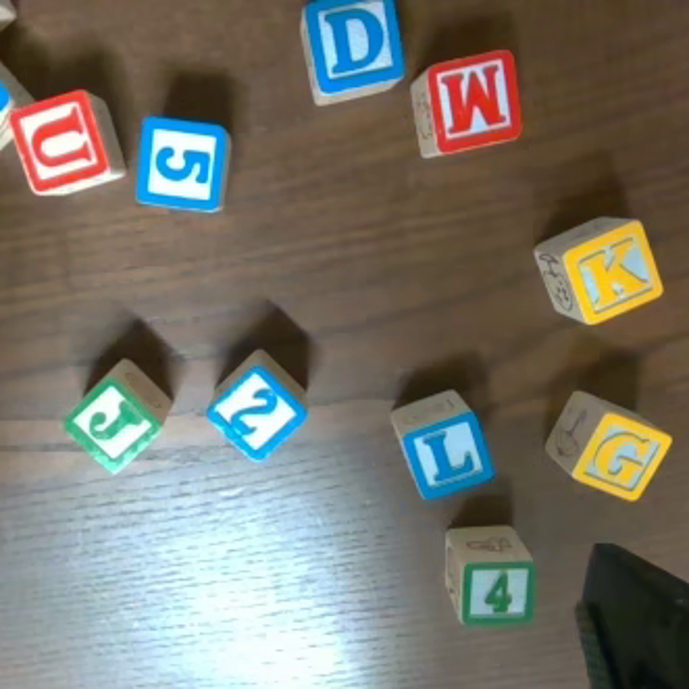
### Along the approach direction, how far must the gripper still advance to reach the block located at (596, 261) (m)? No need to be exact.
around 0.17 metres

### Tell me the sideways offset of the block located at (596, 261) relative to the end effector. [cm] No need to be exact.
12 centimetres to the right

